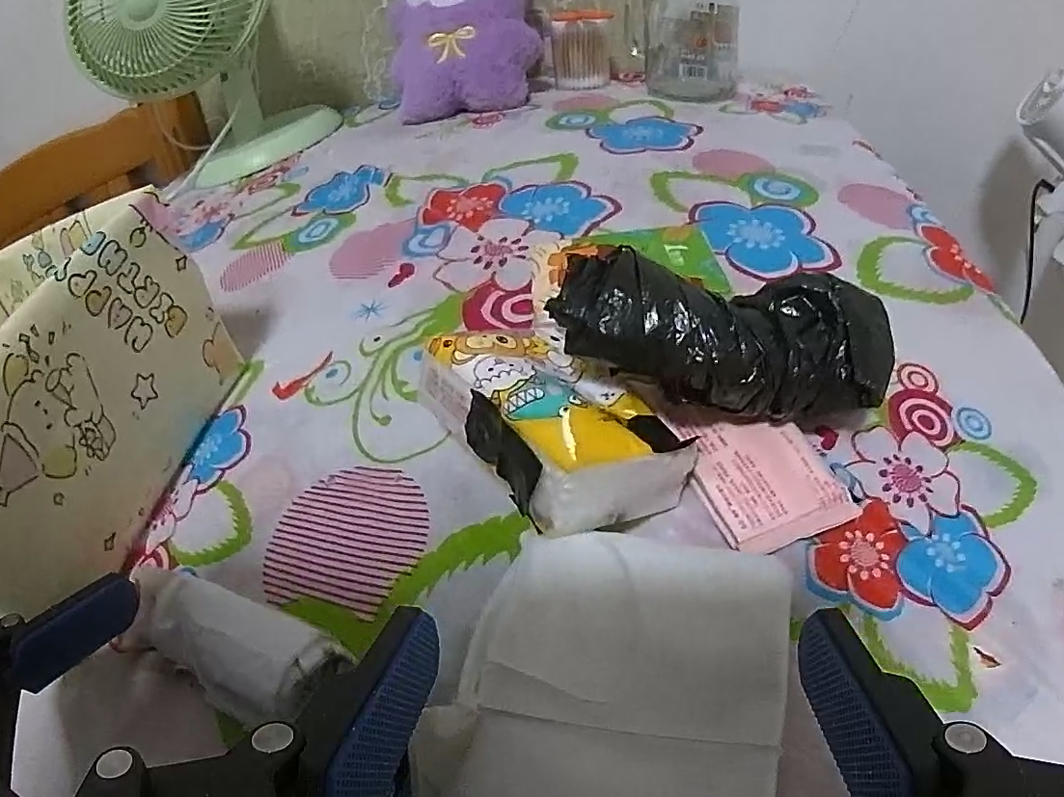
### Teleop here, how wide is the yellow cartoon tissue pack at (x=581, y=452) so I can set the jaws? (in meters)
0.035 meters.

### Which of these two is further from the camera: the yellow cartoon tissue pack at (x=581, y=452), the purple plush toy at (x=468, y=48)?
The purple plush toy.

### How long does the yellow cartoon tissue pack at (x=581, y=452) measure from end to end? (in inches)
3.1 inches.

